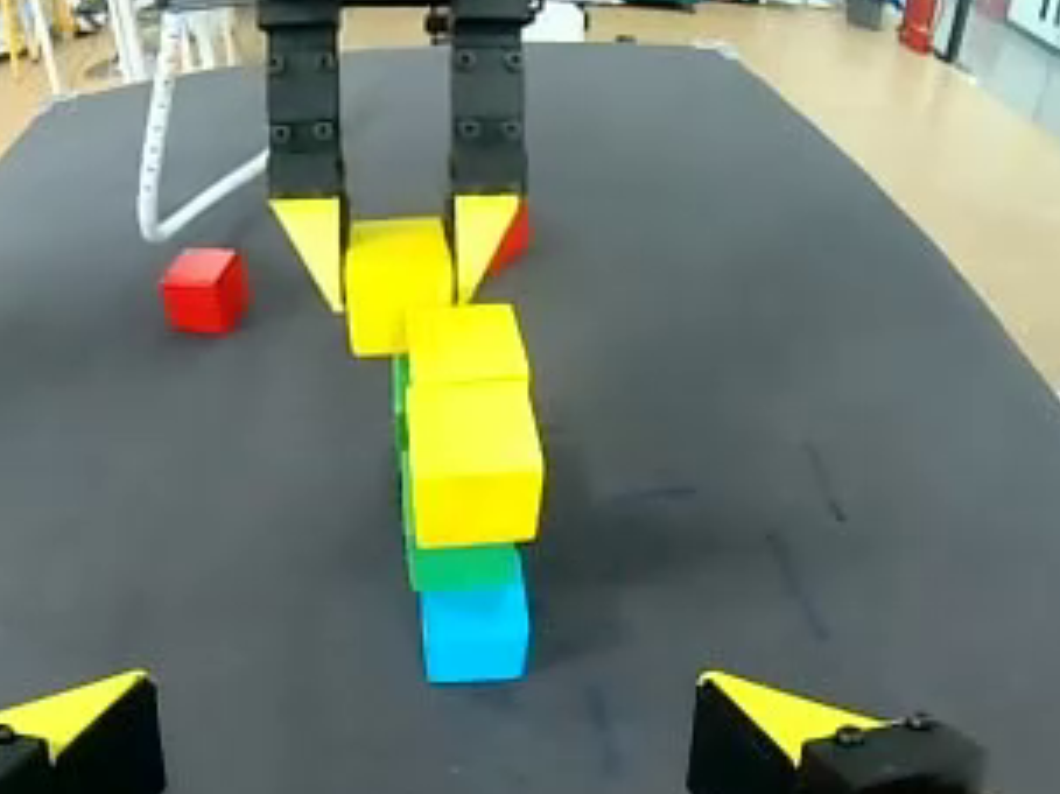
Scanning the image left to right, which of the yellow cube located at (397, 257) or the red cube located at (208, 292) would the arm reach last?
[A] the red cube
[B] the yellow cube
B
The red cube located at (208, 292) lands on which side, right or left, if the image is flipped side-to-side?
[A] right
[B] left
A
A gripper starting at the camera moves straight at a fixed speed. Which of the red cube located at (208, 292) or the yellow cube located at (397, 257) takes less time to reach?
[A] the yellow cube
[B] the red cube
A
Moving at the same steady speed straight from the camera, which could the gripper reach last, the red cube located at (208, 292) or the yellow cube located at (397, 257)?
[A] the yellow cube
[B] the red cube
B
